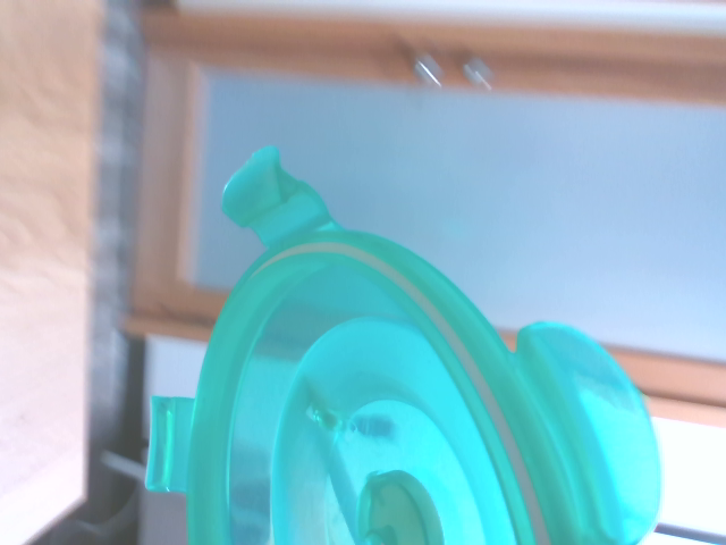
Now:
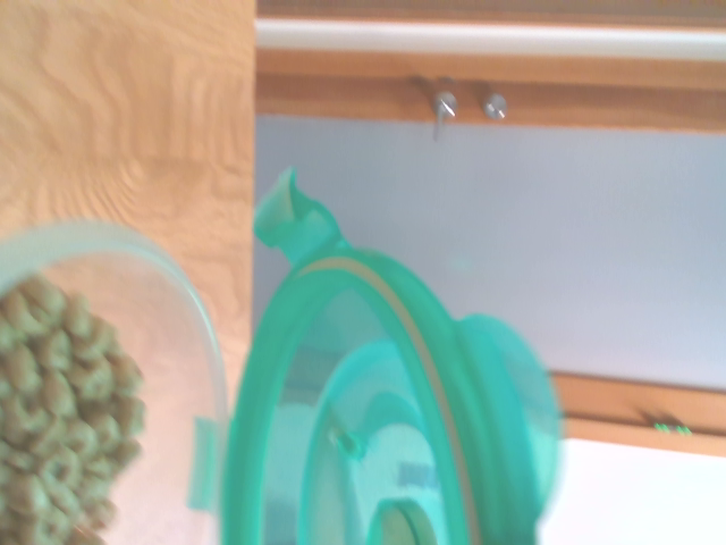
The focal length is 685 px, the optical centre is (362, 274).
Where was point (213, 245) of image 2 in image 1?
[28, 169]
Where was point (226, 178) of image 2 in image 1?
[47, 103]
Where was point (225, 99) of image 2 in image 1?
[45, 21]
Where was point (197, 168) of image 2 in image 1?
[1, 88]
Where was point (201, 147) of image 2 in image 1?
[6, 66]
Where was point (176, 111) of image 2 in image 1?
out of view
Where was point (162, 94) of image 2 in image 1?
out of view
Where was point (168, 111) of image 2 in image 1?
out of view
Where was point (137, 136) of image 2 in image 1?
out of view
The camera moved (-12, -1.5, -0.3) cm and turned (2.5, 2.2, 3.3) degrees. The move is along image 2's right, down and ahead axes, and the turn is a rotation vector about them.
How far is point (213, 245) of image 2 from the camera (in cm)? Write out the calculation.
In image 1: (28, 169)
Lens distortion: small
Corrected for the turn = (28, 169) rotated by (-2.5, -2.2, -3.3) degrees = (-8, 218)
Disparity in x = -8 − 213 = -221 px
Pixels from centre = -8 − 362 = -370 px
Depth = (focal length × move right − pixels from centre × move ahead) ÷ disparity = (685 × (-12) − (-370) × (-0.3)) ÷ (-221) = (-8220 − 111) ÷ (-221) = -8331 ÷ (-221) = 37.7 cm
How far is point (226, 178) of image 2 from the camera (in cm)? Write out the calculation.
In image 1: (47, 103)
Lens distortion: small
Corrected for the turn = (47, 103) rotated by (-2.5, -2.2, -3.3) degrees = (9, 151)
Disparity in x = 9 − 226 = -217 px
Pixels from centre = 9 − 362 = -353 px
Depth = (focal length × move right − pixels from centre × move ahead) ÷ disparity = (685 × (-12) − (-353) × (-0.3)) ÷ (-217) = (-8220 − 105.9) ÷ (-217) = -8325.9 ÷ (-217) = 38.4 cm
